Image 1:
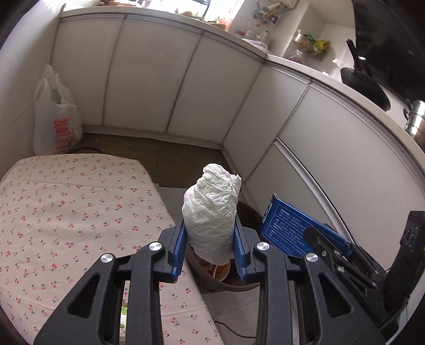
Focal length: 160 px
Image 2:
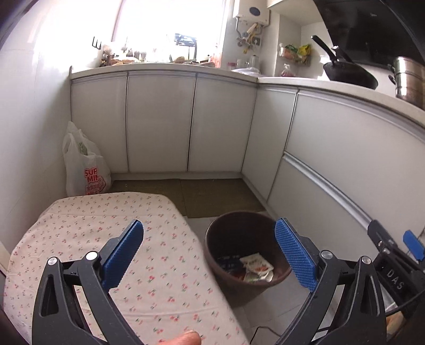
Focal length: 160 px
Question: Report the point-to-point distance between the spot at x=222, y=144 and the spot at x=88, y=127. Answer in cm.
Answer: 88.6 centimeters

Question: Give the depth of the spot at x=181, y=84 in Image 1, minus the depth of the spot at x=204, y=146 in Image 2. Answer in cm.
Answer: -27.9 centimeters

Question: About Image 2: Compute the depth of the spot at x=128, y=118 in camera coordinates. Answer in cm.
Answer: 82.9 centimeters

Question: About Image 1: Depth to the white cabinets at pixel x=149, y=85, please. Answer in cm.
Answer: 71.0 centimeters

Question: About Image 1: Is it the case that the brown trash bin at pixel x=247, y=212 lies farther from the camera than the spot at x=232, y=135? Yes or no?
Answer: no

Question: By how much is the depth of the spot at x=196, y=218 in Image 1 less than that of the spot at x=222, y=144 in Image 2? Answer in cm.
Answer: 97.4 centimeters

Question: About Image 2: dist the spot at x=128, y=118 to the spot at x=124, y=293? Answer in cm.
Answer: 87.8 centimeters

